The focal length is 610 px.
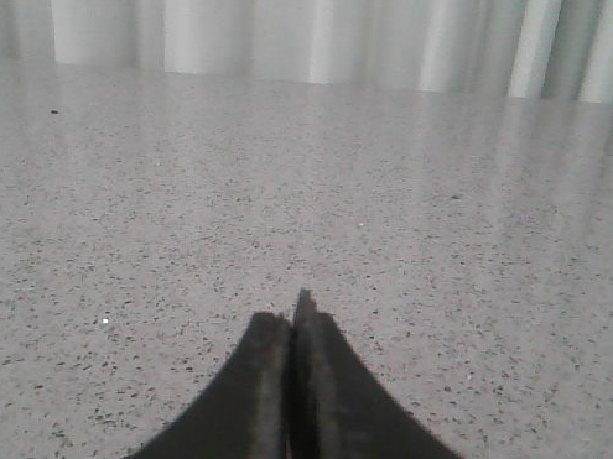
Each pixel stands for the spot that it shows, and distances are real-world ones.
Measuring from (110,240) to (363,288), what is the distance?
0.138 m

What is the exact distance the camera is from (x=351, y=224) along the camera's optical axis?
1.205ft

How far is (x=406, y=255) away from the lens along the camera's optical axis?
13.12 inches

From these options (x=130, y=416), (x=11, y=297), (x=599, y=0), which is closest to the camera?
(x=130, y=416)

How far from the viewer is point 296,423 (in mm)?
103

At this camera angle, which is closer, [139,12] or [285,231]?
[285,231]

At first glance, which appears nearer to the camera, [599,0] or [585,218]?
[585,218]

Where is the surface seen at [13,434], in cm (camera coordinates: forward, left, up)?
(20.0, 9.6, -6.7)

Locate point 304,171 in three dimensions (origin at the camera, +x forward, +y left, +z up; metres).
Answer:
(0.448, 0.002, 0.043)

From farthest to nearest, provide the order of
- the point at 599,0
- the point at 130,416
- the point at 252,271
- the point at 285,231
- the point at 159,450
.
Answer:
1. the point at 599,0
2. the point at 285,231
3. the point at 252,271
4. the point at 130,416
5. the point at 159,450

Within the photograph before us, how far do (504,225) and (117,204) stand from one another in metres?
0.239

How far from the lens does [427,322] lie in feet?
0.906

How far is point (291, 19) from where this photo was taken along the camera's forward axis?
712 mm

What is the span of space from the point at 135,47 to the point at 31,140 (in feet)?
1.021

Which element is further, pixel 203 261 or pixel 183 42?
pixel 183 42

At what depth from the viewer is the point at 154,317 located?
10.46 inches

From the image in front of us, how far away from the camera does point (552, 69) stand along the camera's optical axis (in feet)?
2.387

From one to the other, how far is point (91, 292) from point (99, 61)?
532 millimetres

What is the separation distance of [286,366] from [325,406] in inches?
0.70

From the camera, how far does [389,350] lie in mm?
255

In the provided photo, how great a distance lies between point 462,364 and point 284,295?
0.087 m

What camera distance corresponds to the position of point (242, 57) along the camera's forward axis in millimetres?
732

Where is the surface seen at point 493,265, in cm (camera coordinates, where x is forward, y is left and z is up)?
(33.1, -10.1, -1.9)
